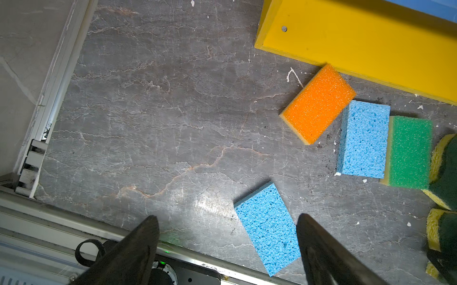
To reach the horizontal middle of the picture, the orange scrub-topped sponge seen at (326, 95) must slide left.
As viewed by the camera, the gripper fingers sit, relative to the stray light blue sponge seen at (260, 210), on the left.
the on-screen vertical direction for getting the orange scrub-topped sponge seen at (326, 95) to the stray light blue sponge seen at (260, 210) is down
